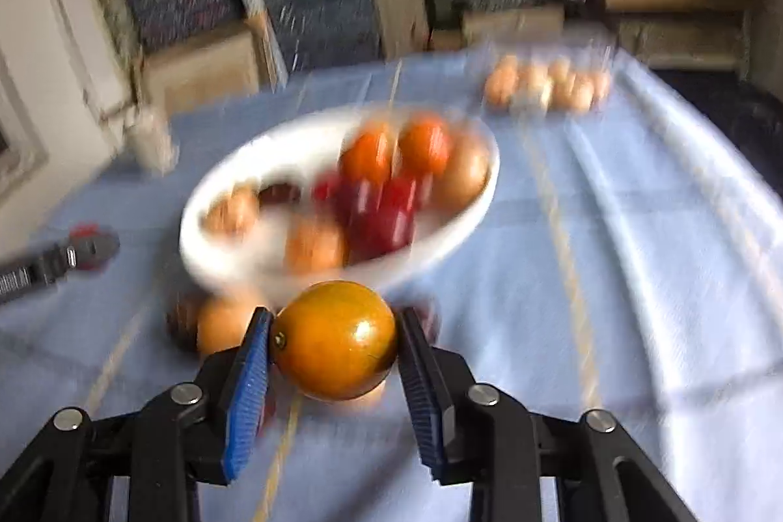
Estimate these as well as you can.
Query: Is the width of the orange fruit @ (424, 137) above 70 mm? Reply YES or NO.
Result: NO.
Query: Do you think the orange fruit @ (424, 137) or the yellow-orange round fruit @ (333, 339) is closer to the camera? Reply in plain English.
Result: The yellow-orange round fruit, it seems.
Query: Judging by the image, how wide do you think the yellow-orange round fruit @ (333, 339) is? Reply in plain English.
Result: I'd say 38 mm.
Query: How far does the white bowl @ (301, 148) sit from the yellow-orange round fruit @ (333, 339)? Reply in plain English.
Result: Straight line: 322 mm.
